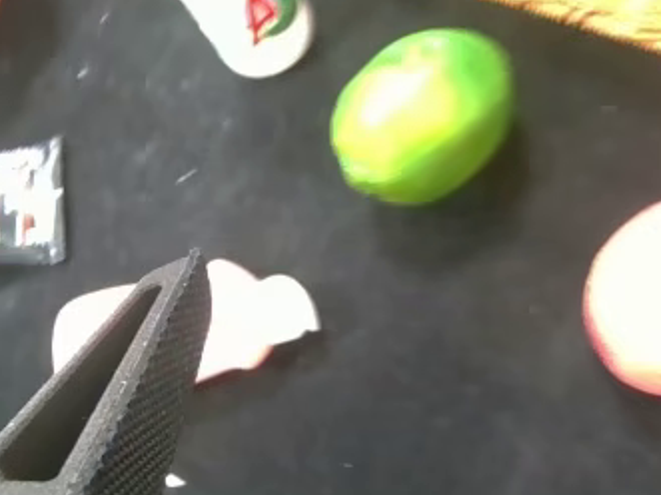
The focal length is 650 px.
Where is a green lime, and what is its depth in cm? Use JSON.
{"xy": [422, 118], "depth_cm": 25.2}
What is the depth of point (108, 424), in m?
0.089
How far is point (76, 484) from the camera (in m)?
0.079
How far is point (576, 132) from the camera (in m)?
0.296
